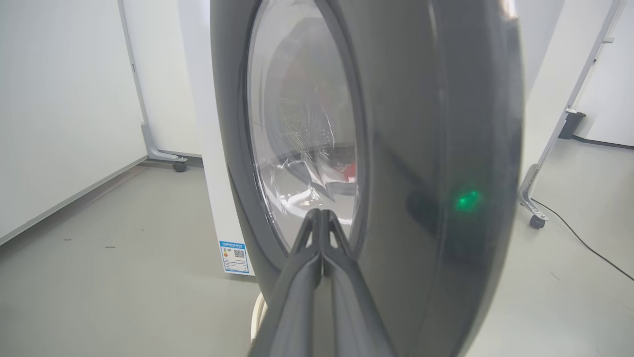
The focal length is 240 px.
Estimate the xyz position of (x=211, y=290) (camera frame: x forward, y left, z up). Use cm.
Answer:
(58.1, 25.7, -24.5)

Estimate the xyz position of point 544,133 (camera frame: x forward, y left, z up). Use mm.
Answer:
(878, -847, 209)

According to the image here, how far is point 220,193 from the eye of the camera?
1.602 feet

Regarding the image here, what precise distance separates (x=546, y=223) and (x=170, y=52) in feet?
5.325

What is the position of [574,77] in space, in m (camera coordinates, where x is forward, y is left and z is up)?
(0.769, -0.865, 0.379)

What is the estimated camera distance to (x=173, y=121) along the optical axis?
990 millimetres

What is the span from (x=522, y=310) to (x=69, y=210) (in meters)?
1.343

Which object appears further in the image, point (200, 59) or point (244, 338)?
point (244, 338)

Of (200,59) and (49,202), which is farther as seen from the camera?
(49,202)

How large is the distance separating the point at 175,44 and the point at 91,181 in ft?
1.858

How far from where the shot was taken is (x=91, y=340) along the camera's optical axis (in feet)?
1.416

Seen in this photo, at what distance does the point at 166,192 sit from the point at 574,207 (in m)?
1.793

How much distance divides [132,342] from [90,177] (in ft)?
2.196

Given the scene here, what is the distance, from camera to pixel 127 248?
622mm

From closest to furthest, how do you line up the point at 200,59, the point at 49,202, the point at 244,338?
the point at 200,59 → the point at 244,338 → the point at 49,202

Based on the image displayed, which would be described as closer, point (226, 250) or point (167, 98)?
point (226, 250)

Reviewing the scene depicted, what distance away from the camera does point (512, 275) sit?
754 millimetres

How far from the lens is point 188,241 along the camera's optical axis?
2.273 ft

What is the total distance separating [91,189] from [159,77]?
46.8 centimetres

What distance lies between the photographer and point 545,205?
1089 mm

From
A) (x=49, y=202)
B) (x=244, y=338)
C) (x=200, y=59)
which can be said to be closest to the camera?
(x=200, y=59)

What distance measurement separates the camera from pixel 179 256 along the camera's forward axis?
64.2 centimetres

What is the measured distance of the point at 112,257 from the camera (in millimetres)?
592
